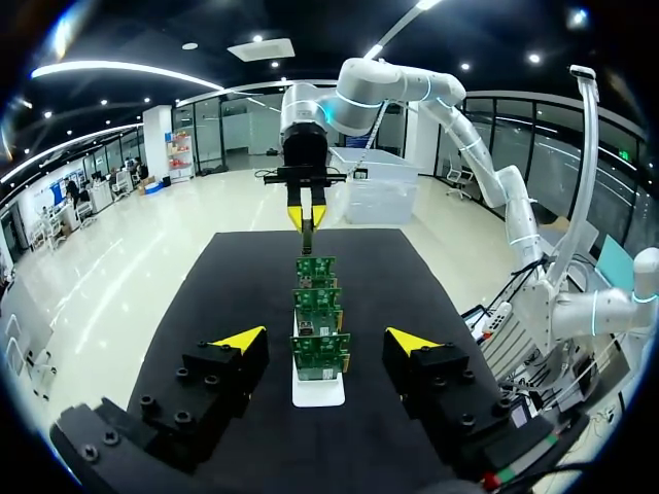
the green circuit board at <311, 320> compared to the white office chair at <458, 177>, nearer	the green circuit board
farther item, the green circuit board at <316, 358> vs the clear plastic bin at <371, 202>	the clear plastic bin
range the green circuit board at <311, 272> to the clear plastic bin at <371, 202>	224.0 cm
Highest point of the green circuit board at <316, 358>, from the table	13.8 cm
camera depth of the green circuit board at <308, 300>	29.1 cm
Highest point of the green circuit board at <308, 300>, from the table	14.5 cm
